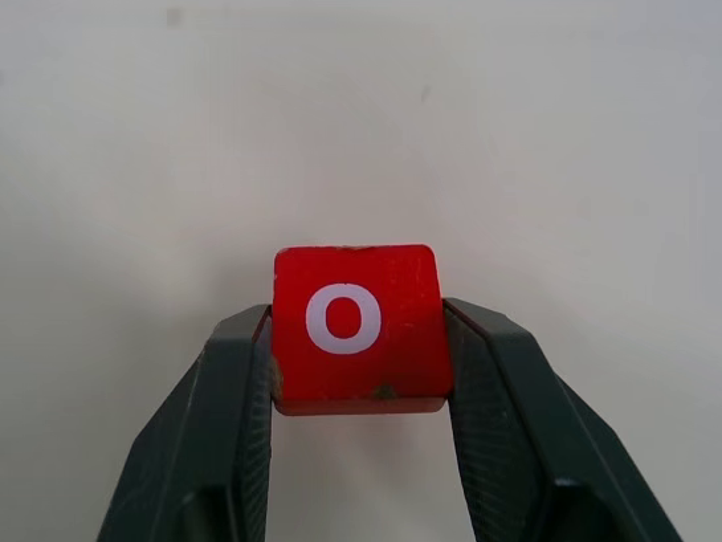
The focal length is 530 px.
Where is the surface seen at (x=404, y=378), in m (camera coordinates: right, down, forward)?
(0.007, 0.019, 0.091)

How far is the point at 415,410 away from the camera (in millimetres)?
95

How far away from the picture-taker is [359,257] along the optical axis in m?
0.10

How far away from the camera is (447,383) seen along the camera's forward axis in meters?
0.09

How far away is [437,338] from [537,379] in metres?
0.03

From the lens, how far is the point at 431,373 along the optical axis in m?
0.09

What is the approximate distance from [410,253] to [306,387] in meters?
0.03

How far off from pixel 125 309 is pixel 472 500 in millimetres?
85

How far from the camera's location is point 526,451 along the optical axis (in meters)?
0.06

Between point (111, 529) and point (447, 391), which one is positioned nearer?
point (111, 529)

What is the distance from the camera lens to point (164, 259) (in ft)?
0.41

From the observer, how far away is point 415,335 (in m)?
0.09

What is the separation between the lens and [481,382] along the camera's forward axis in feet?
0.25

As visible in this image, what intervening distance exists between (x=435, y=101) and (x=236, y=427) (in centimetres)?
12.8

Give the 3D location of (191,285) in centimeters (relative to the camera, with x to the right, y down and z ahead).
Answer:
(-4.1, 0.3, 12.2)

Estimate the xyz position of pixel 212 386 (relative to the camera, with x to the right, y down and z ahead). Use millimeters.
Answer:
(-19, 15, 67)

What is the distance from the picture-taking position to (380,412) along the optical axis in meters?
0.09

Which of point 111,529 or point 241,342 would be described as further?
point 241,342

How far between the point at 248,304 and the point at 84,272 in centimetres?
4.2

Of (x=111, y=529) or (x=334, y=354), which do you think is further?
(x=334, y=354)

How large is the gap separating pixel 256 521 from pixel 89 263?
0.09 meters
